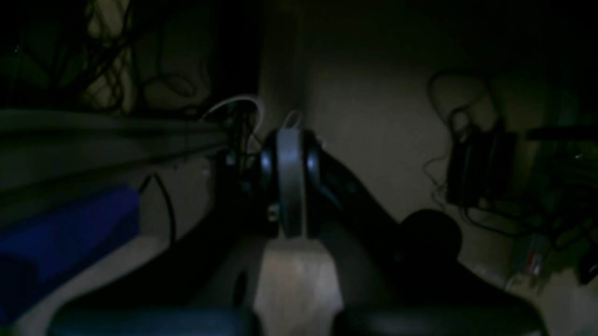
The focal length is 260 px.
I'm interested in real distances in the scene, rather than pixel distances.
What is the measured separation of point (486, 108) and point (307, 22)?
0.992 ft

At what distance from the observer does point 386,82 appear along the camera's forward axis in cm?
37.9

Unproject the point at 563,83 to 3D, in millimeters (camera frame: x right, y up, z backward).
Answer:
(409, 131, -389)

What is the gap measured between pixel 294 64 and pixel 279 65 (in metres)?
0.021

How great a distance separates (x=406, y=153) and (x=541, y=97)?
0.227 meters

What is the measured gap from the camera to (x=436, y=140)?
0.401 meters

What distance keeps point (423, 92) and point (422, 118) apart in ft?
0.125

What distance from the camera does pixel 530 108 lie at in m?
0.397

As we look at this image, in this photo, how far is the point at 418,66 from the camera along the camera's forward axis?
376 mm

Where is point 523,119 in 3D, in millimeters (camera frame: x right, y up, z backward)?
(354, 77, -400)

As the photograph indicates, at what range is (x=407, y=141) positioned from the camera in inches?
15.69

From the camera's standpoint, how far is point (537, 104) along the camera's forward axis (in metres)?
0.396

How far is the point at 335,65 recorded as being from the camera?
369mm

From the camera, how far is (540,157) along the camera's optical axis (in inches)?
16.25

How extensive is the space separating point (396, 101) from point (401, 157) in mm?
88

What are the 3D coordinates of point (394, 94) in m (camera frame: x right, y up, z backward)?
(0.141, 0.111, -0.382)

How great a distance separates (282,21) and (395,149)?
25.0 centimetres

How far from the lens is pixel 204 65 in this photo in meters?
0.356
